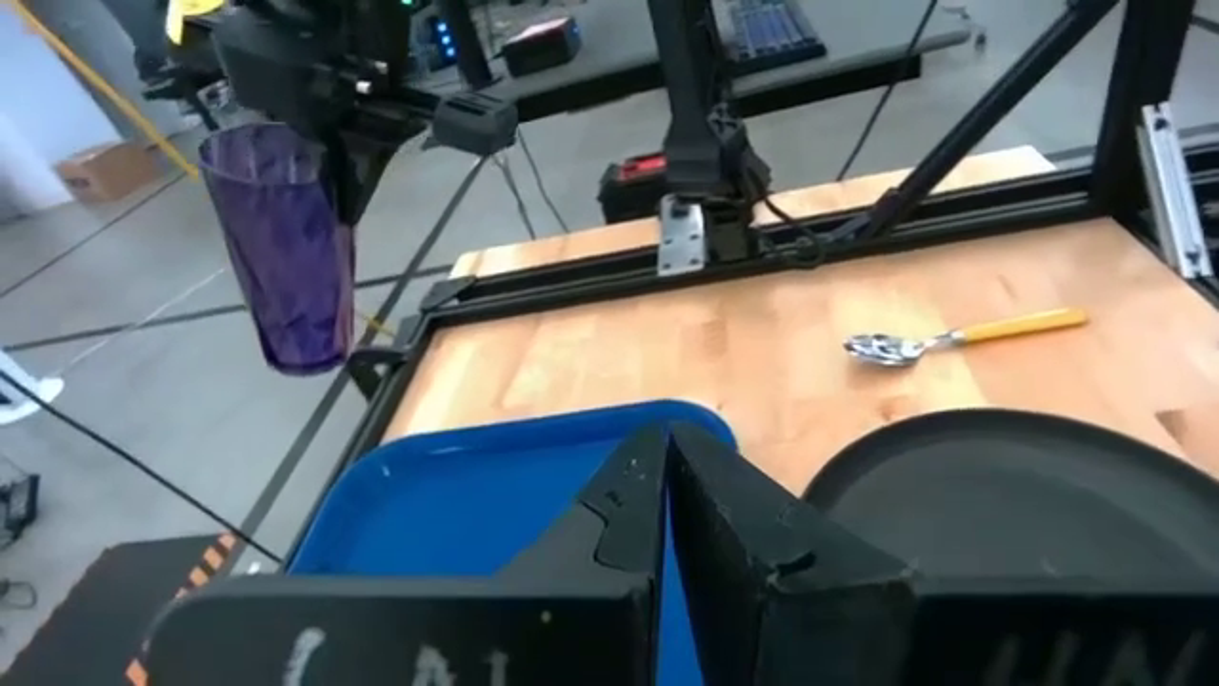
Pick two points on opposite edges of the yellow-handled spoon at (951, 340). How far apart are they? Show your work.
Physical size ≈ 18.4 cm
Opposite edges: (849, 354), (1080, 324)
Size in pixels = √((1080 − 849)² + (354 − 324)²) = 233 px
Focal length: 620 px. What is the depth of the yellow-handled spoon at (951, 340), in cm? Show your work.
Distance from the camera = focal length × physical size / size in pixels = 620 × 18.4 / 233 = 49.0 cm
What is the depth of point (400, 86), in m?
0.332
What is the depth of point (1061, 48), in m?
0.510
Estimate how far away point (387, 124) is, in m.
0.331
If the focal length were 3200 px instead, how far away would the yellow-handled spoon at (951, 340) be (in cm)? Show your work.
Distance from the camera = focal length × physical size / size in pixels = 3200 × 18.4 / 233 = 252.7 cm
